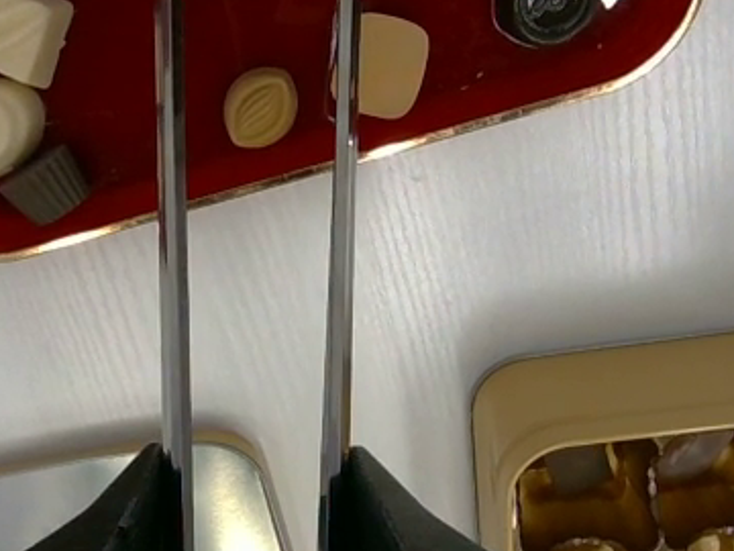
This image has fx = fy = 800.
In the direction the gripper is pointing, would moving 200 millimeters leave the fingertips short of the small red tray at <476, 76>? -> no
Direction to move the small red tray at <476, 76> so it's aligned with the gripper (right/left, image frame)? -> left
